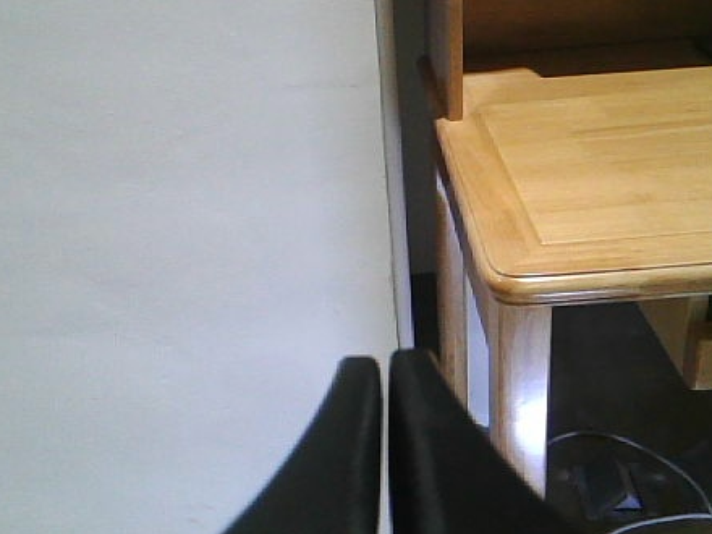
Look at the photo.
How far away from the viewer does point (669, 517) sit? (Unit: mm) 1279 mm.
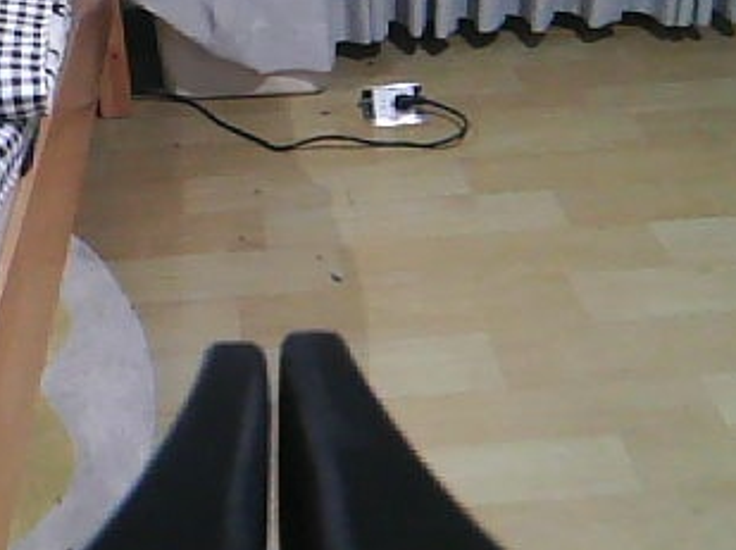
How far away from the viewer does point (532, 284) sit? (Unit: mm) 1804 mm.
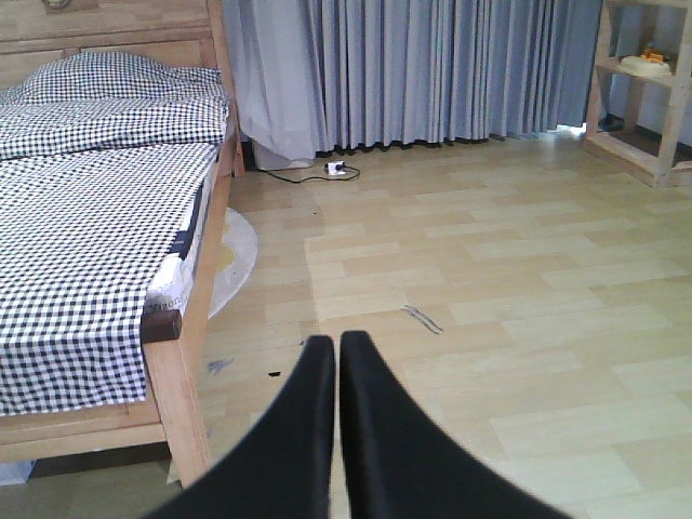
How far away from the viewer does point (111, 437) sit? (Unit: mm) 1108 mm.
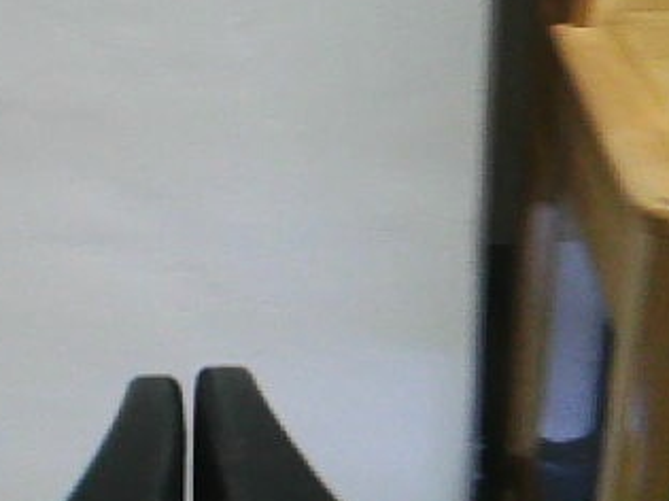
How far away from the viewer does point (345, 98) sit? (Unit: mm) 897 mm.
